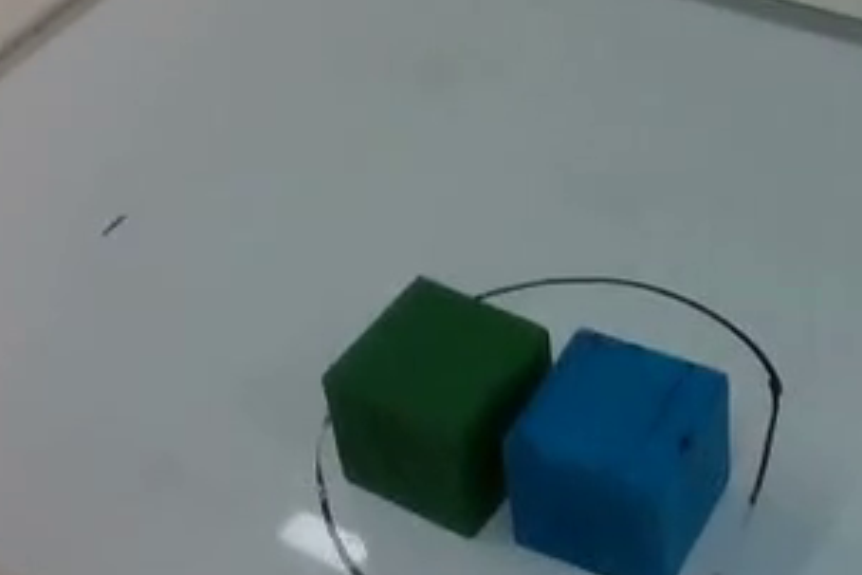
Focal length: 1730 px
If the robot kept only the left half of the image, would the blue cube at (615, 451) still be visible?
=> no
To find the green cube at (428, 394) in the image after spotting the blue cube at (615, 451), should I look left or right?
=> left
